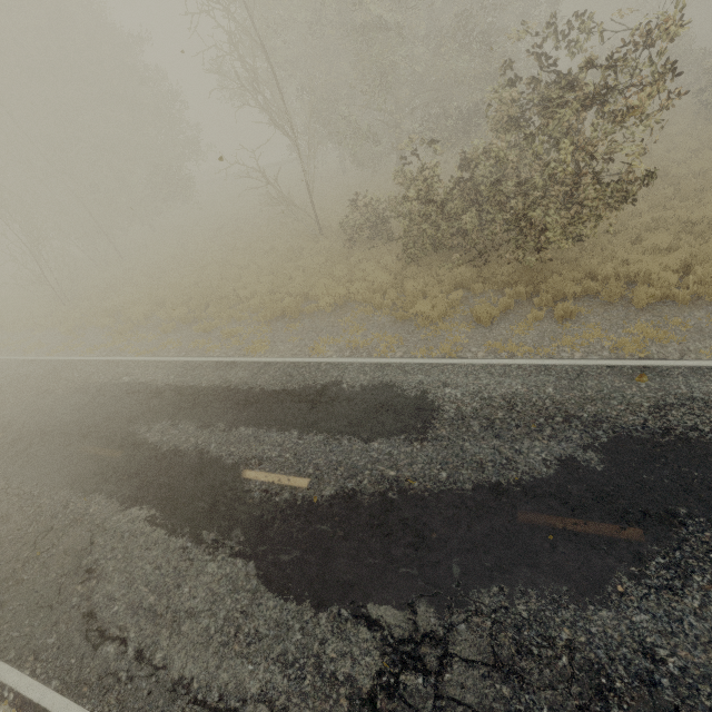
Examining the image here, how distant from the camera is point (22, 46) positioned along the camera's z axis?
17812mm

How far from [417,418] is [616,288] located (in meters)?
5.96

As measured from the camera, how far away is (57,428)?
9.81 m

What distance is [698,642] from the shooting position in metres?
3.80

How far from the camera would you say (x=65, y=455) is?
8.81 meters

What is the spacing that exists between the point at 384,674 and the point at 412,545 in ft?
4.92

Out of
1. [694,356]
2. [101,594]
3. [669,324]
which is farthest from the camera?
[669,324]

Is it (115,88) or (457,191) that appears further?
(115,88)

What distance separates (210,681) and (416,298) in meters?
8.93

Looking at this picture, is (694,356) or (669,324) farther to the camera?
(669,324)

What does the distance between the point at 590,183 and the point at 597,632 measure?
8344 millimetres

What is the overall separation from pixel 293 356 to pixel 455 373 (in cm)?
466

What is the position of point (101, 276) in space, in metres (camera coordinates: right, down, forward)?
(-15.41, -4.82, 21.58)

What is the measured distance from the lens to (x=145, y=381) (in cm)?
1080

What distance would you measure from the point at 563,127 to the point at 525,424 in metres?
6.33

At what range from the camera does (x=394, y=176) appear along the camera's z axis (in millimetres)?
11492

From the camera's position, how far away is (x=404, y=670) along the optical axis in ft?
13.8

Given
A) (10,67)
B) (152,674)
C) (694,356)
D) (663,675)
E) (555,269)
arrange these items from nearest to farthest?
(663,675) < (152,674) < (694,356) < (555,269) < (10,67)

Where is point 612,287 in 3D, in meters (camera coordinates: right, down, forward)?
(6.26, -1.67, 8.69)

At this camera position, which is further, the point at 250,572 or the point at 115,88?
the point at 115,88

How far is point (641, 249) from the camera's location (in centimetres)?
1021

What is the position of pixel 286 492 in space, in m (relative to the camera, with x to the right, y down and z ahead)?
(-1.26, 2.47, 6.46)

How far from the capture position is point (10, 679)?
17.2 feet
